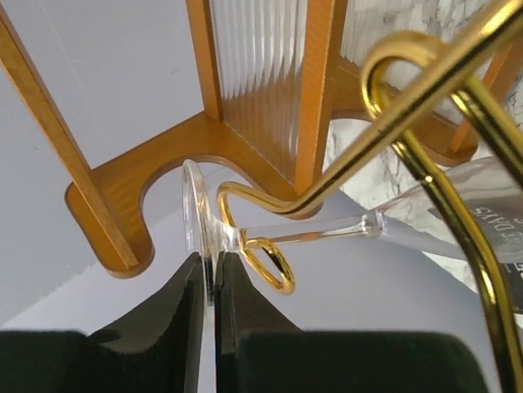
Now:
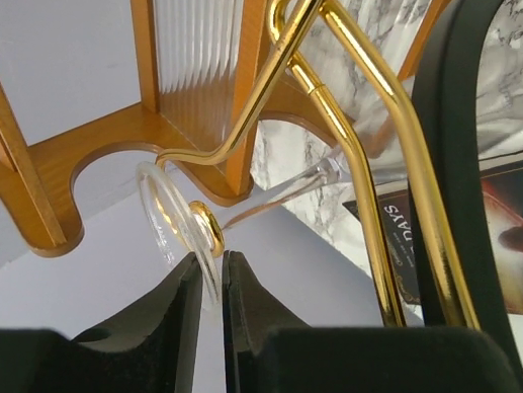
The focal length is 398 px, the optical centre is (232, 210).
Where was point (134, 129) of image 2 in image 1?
[198, 140]
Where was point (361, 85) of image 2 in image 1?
hidden
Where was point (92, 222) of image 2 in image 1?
[163, 225]
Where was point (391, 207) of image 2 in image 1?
[482, 208]
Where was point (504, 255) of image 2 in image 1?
out of view
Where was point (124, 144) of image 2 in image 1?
[189, 157]
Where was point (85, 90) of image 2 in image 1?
[149, 99]
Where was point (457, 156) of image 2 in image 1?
moved
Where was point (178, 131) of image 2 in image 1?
[243, 139]
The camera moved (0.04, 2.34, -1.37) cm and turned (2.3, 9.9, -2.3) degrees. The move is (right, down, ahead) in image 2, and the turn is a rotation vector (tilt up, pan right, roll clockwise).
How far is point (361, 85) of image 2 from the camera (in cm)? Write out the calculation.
In image 1: hidden, so can't triangulate
Depth by eye: about 36.8 cm
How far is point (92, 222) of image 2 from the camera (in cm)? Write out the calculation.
In image 1: (163, 225)
Lens distortion: small
With the camera's turn undone = (163, 225) rotated by (-2.3, -9.9, 2.3) degrees = (88, 238)
Parallax in y = 238 - 222 = 16 px
Pixels from centre = 238 - 210 = 28 px
Depth = (focal length * move down - pixels from centre * move ahead) / parallax = (398 * 2.34 - 28 * (-1.37)) / 16 = (931.32 - (-38.36)) / 16 = 969.68 / 16 = 60.6 cm
